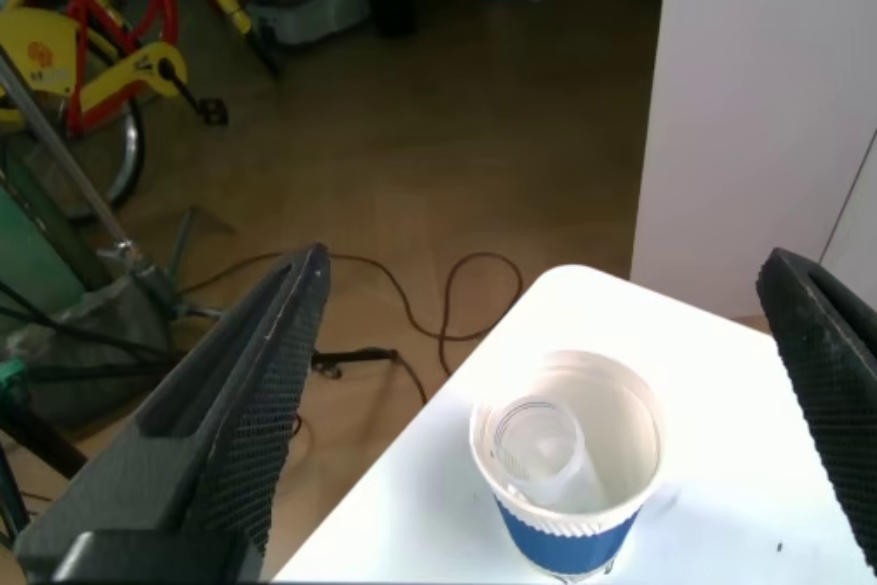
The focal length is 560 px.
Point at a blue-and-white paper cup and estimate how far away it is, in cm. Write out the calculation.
Location: (568, 544)
Edges: (497, 499), (662, 423)
Span in pixels = √((662 - 497)² + (499 - 423)²) = 182 px
Actual span ≈ 7.0 cm
Depth = focal length × actual span / span in pixels = 560 × 7.0 / 182 = 21.5 cm
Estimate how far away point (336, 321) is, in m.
1.45
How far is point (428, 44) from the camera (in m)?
2.64
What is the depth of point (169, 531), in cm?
6.2
